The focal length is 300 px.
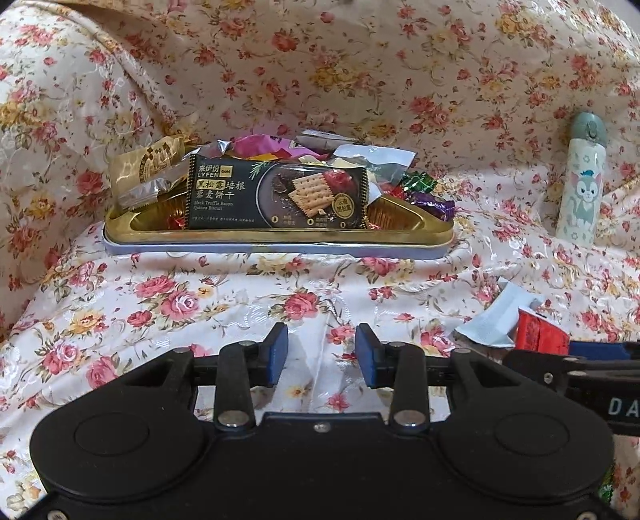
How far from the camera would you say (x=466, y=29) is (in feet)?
0.731

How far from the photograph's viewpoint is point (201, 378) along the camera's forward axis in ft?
0.291

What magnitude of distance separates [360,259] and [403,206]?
0.061 metres

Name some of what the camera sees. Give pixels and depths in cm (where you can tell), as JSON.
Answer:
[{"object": "white bottle", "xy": [579, 180]}, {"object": "black biscuit pack", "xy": [276, 197], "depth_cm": 20.9}, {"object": "white packet", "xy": [496, 320], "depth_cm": 16.4}, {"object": "gold tray", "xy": [279, 236], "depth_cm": 20.4}]

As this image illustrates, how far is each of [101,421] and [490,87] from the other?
42.3 centimetres

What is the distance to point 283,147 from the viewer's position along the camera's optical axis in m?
0.285

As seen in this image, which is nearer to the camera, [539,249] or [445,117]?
[539,249]

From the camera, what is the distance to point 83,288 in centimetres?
17.3

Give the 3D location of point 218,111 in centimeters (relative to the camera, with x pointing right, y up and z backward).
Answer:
(-13.2, 18.8, -32.6)

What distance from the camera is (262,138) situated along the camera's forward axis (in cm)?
28.6

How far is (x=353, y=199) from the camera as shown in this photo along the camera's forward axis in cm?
22.5

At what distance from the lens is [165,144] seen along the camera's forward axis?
26.3 centimetres

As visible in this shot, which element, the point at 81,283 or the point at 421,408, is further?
the point at 81,283

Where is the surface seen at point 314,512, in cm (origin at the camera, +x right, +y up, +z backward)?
(-0.1, -4.2, -3.6)

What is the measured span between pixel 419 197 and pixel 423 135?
0.510 ft

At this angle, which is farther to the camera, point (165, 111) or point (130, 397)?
point (165, 111)

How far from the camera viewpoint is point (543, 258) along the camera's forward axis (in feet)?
0.839

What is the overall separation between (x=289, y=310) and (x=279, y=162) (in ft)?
0.356
